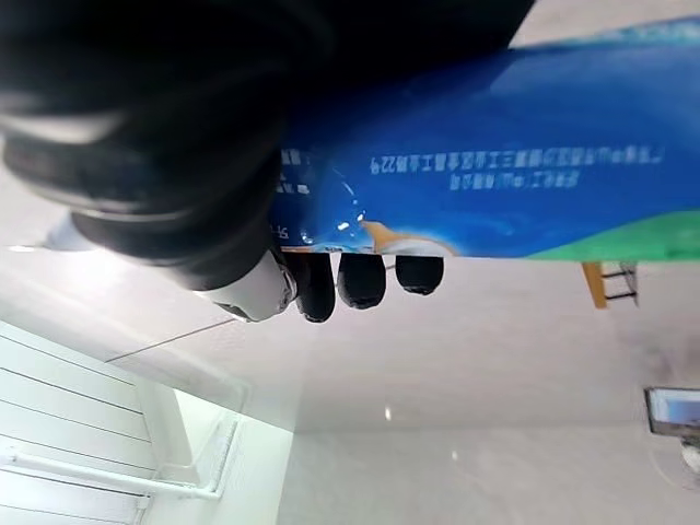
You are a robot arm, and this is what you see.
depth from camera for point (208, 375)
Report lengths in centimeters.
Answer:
Approximately 131.9 cm
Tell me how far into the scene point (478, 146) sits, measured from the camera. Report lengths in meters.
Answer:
Approximately 0.077 m
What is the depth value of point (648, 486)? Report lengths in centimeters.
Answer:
Approximately 100.6 cm
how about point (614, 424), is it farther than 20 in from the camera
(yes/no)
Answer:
Yes
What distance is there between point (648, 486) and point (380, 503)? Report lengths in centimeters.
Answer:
Approximately 92.0 cm
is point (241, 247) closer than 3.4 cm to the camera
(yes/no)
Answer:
No
